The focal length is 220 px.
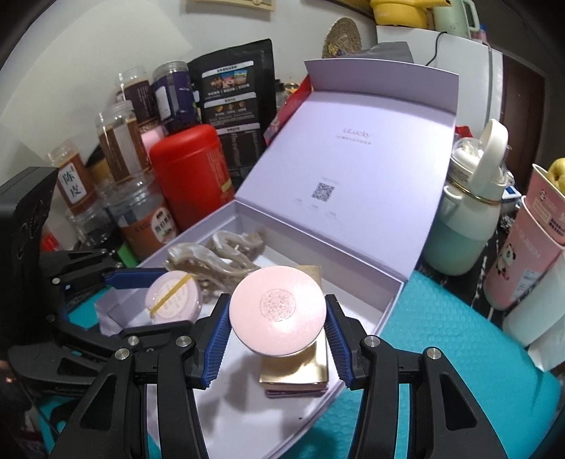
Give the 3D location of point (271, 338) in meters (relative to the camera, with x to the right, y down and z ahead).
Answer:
(-0.003, 0.045, 0.094)

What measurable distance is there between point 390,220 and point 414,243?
0.030m

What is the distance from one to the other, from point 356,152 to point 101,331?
0.320 m

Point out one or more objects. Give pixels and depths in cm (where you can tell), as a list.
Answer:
- red canister (190,173): 24.5 cm
- open lilac gift box (385,300): 18.0 cm
- pink round case (277,310): 10.2 cm
- white handle (495,150)
- gold carton (295,367): 12.2 cm
- black pouch (236,99): 27.0 cm

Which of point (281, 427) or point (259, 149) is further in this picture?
point (259, 149)

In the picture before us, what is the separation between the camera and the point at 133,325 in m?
0.209

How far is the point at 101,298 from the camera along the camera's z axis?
0.567 feet

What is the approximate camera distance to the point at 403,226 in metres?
0.166

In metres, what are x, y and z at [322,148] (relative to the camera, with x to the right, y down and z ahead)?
(0.051, -0.108, 0.234)

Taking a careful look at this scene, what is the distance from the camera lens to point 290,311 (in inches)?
3.99

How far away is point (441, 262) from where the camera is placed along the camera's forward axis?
0.205m

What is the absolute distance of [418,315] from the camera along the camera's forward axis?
0.179 meters

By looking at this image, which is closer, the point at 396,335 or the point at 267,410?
the point at 267,410

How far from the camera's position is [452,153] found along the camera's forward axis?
0.159 m

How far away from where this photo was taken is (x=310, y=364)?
0.402 ft

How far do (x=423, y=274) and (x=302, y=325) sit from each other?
0.698 ft

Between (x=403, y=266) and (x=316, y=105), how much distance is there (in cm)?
24.9

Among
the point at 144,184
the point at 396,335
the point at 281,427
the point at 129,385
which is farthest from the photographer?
the point at 144,184
